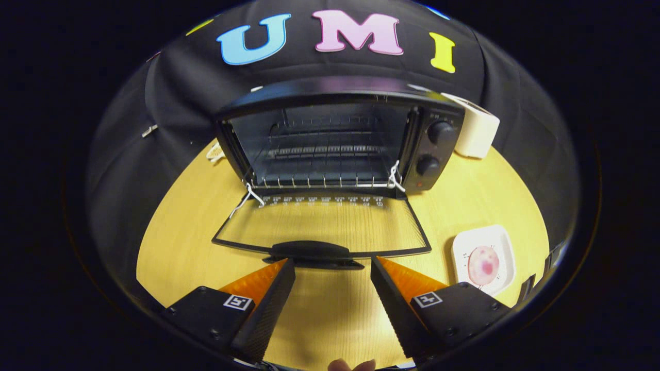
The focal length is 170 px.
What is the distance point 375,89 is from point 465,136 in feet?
1.161

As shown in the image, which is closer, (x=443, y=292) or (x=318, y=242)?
(x=443, y=292)

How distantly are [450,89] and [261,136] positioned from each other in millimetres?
879

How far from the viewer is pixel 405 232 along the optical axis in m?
0.247

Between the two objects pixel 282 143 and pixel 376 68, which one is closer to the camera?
pixel 282 143

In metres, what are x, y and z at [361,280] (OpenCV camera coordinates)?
(0.037, 0.137, 0.198)

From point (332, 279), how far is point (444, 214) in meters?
0.230

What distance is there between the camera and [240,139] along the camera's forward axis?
205mm

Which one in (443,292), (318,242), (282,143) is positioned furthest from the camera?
(282,143)

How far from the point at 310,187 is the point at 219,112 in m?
0.186

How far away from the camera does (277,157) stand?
1.138 ft

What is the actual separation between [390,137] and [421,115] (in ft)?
0.336

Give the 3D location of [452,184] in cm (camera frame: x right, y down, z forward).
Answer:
(25.9, -2.0, 30.6)

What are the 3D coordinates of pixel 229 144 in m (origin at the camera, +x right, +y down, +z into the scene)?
(-0.146, -0.077, 0.194)

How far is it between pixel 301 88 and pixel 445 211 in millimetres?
327

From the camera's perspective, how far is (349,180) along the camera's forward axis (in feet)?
0.819

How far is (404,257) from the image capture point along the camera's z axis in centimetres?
21.7

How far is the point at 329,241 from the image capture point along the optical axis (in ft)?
0.781

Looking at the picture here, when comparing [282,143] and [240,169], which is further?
[282,143]

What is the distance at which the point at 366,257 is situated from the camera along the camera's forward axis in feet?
0.713

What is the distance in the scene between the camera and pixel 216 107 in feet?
1.777

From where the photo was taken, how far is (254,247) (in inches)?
9.03

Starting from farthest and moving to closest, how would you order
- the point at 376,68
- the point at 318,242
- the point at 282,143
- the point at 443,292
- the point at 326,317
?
the point at 376,68 > the point at 282,143 > the point at 318,242 > the point at 326,317 > the point at 443,292
